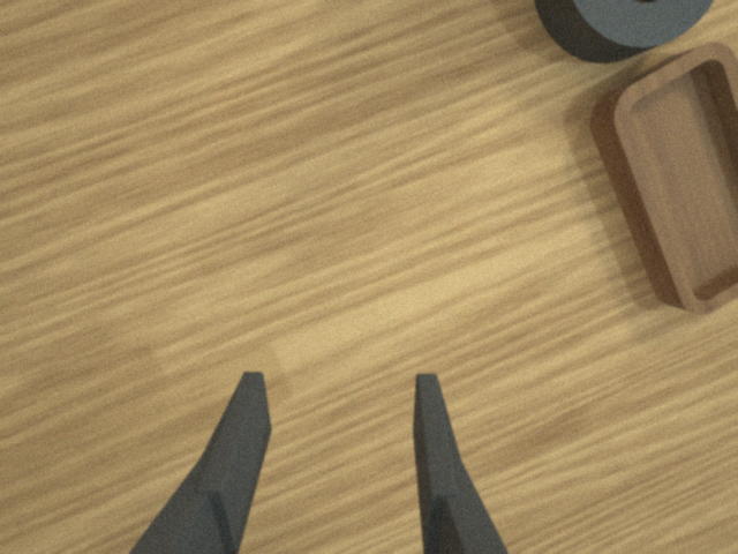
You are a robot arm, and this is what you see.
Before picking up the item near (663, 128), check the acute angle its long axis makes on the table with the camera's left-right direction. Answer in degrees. 61
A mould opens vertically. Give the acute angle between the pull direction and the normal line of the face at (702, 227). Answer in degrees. 0
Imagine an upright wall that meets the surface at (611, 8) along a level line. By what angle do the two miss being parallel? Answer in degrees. 90
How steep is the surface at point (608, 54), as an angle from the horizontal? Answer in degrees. 90
